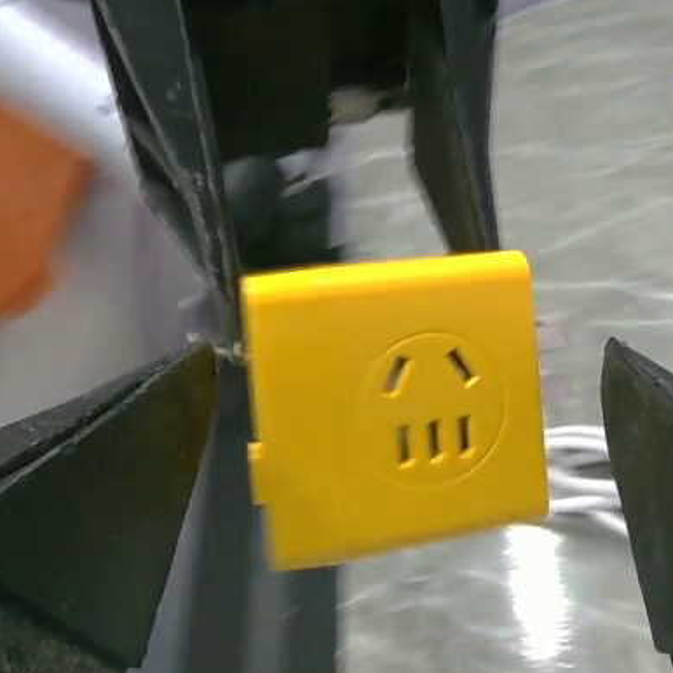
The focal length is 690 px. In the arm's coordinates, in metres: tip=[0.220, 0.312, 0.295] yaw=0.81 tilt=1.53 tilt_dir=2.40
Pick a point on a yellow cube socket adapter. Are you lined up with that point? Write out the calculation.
Yellow cube socket adapter: at (393, 372)
Where the gripper would land if lowered straight down: (403, 358)
Error right in the image ≈ 0.003 m
Error up in the image ≈ -0.009 m
Image right, in the arm's axes = (cos(yaw), sin(yaw)) = (cos(0.81), sin(0.81)) = (0.689, 0.724)
Image up, in the arm's axes = (-sin(yaw), cos(yaw)) = (-0.724, 0.689)
Move = error right · image right + error up · image up = 0.003 · (0.689, 0.724) + (-0.009) · (-0.724, 0.689) = (0.009, -0.004) m
Goal = tip + move = (0.220, 0.312) + (0.009, -0.004) = (0.229, 0.308) m
Length of the move = √(0.009² + (-0.004)²) = 0.010 m
Lined up (within 0.02 m)? 0.010 < 0.02, so yes
